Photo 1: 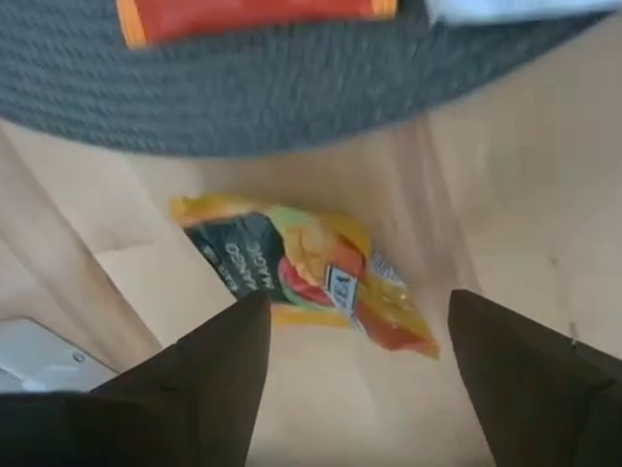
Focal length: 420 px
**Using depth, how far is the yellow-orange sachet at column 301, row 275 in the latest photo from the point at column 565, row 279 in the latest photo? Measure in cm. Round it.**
8 cm

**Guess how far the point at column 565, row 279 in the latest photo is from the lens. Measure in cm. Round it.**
12 cm

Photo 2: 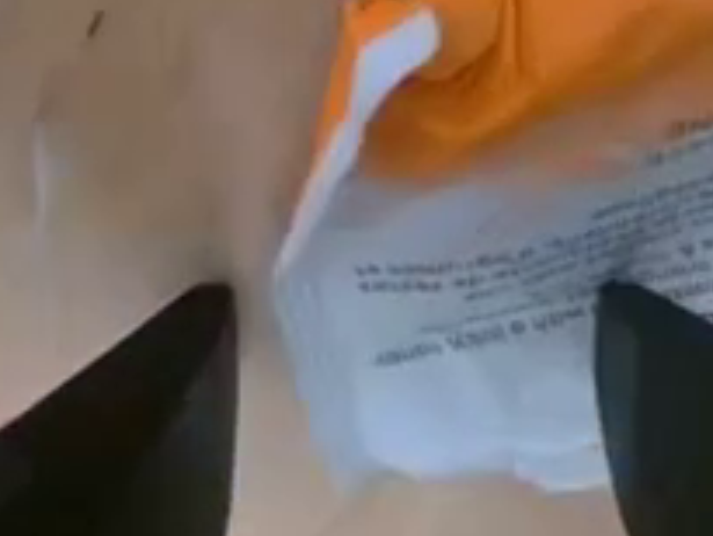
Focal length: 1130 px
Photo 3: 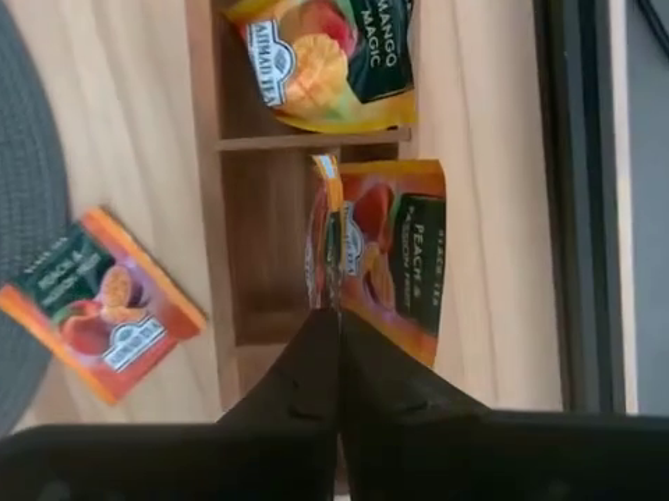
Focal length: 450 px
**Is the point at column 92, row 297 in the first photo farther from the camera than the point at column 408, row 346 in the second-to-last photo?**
Yes

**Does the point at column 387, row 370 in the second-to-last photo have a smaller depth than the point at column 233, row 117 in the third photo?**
Yes

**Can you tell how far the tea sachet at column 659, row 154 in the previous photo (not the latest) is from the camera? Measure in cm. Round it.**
10 cm

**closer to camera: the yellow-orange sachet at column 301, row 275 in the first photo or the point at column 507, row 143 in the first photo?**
The point at column 507, row 143 in the first photo

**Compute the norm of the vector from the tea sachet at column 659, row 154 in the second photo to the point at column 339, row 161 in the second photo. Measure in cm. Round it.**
3 cm

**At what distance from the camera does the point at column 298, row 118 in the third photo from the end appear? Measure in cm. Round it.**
11 cm

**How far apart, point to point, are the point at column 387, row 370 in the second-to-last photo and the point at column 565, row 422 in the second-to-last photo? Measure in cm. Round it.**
2 cm

